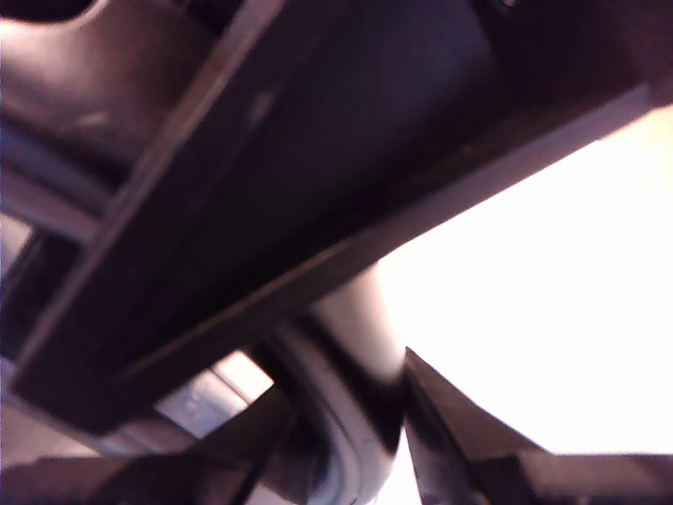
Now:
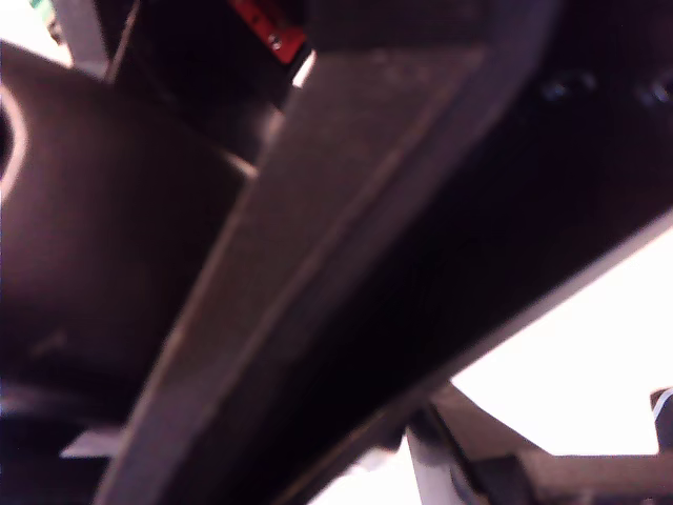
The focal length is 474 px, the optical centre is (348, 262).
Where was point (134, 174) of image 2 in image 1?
moved
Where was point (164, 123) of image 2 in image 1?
moved
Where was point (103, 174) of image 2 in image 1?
moved
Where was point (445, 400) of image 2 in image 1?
on the gripper
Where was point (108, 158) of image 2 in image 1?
moved
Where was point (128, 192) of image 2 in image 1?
moved
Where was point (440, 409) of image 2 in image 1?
on the gripper
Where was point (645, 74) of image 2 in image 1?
out of view
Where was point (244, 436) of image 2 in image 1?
on the gripper
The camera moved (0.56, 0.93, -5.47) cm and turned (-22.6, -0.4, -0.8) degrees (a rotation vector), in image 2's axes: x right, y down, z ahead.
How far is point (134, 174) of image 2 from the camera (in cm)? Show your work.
In image 1: it moved, so can't triangulate
Depth by eye ≈ 6.4 cm
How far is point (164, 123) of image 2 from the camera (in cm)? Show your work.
In image 1: it moved, so can't triangulate
Depth by eye ≈ 6.7 cm
